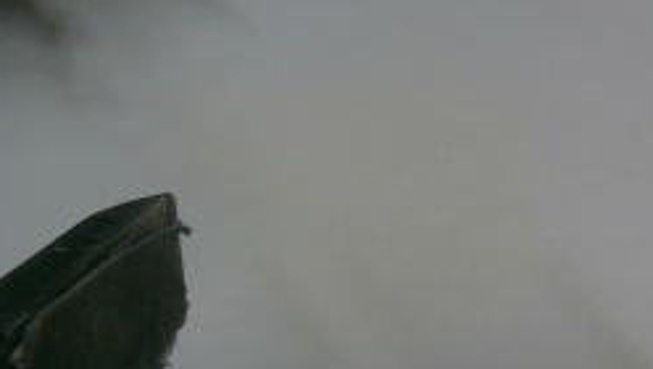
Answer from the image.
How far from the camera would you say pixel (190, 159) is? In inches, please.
10.5

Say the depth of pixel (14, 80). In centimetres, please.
32.0

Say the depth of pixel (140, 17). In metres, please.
0.365

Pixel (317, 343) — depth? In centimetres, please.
19.4

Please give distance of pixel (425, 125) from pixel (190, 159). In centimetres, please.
10.9

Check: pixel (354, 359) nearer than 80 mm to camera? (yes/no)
no

